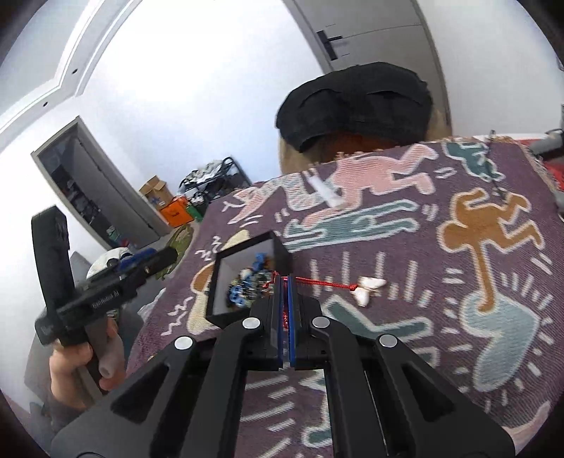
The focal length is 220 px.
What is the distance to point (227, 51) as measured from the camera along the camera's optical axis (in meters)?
1.20

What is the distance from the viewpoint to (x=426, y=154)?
0.33 m

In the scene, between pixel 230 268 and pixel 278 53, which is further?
pixel 278 53

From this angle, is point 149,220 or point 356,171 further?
point 149,220

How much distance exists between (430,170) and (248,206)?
395mm

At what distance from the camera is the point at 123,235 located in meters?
2.78

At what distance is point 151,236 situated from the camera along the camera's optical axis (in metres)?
2.74

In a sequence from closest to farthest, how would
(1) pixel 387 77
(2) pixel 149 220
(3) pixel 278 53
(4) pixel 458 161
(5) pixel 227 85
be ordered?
1. (4) pixel 458 161
2. (1) pixel 387 77
3. (3) pixel 278 53
4. (5) pixel 227 85
5. (2) pixel 149 220

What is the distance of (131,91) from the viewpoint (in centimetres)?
144.4

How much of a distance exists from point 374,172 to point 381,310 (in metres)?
0.27

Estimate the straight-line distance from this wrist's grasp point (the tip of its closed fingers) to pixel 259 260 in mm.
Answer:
198

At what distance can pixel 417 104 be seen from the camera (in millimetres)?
419

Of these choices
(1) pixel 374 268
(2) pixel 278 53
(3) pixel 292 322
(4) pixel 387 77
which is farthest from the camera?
(2) pixel 278 53

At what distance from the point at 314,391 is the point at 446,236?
245mm

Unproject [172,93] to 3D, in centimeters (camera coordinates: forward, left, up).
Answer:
(148.1, 97.6, 117.2)

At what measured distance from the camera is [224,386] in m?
0.05

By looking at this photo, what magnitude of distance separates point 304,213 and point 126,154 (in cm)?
269.5

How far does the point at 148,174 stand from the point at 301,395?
2771mm

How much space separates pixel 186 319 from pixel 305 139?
1.651 ft

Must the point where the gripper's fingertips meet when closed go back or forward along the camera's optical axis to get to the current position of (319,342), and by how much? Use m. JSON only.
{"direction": "back", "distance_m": 0.057}

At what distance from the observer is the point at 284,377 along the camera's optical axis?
0.20m

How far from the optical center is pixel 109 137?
186.9cm

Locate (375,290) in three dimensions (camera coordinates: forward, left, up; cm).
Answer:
(23.2, -11.1, -7.8)

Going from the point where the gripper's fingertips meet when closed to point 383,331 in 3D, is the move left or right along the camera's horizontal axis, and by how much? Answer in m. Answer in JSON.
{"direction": "right", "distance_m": 0.107}

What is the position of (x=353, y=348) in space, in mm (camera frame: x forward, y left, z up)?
(63, -24, -42)

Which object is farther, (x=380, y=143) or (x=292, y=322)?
(x=380, y=143)

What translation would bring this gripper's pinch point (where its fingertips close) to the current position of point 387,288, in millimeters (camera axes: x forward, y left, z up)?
(97, -123, -37)
